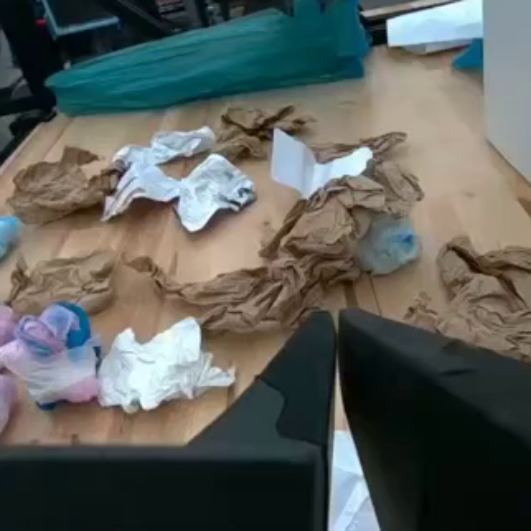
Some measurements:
Input: How far ahead of the fingertips, in the direction they point, is the white scrap at pixel (x=157, y=371)?
Output: around 0.146 m
Input: How far are the pincers' tips from the smaller brown scrap at pixel (x=70, y=277)?
Output: around 0.314 m
Input: For pointing straight at the white scrap at pixel (x=157, y=371), is the needed shift up or down in the camera frame?
Output: down
Input: left or right for the white scrap at pixel (x=157, y=371)
Output: left
